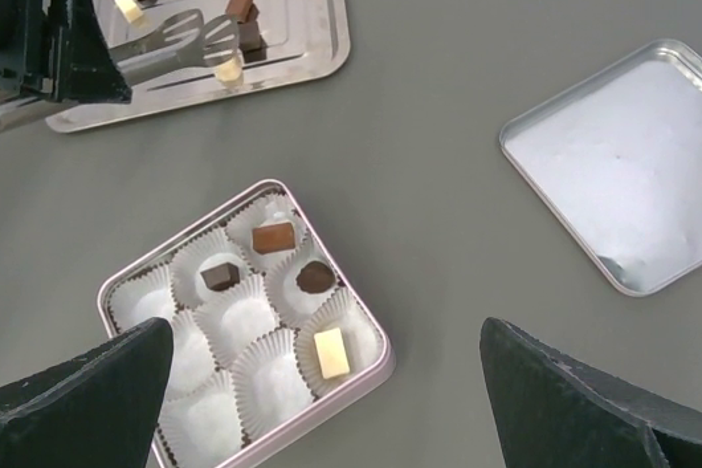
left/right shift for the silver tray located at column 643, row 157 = 260 mm to the right
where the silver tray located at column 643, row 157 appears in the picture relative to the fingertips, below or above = above
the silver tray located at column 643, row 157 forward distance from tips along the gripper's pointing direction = 261 mm
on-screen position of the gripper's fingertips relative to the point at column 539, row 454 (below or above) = above
